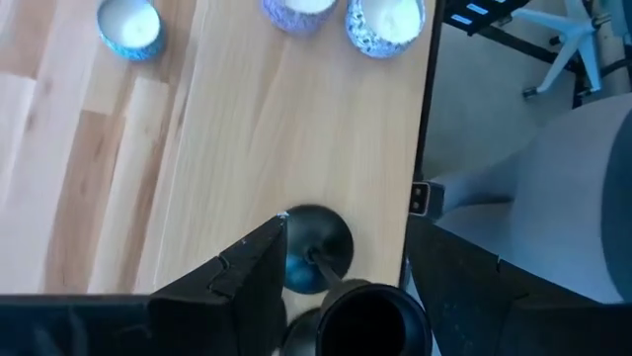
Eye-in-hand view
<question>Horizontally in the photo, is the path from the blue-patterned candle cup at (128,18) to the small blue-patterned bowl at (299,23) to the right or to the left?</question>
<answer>right</answer>
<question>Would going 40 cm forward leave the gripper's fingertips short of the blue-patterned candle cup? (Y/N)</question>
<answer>N</answer>
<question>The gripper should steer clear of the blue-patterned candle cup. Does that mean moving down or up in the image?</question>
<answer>down</answer>
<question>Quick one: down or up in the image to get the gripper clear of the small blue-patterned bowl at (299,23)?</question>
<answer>down</answer>
